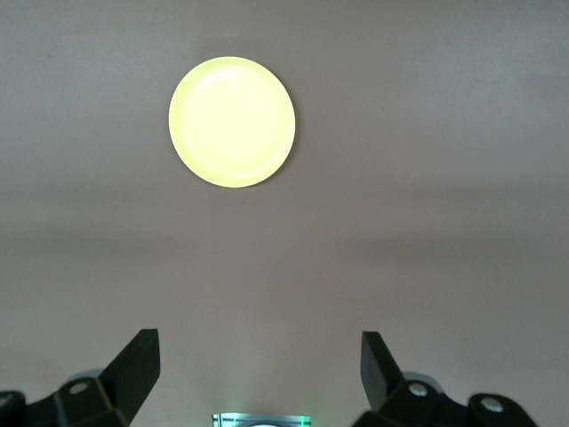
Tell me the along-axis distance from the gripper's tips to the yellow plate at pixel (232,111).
36.7 centimetres
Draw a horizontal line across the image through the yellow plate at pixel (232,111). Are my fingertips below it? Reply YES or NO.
YES
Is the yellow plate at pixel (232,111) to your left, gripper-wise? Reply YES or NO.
YES
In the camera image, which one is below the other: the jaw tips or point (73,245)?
the jaw tips
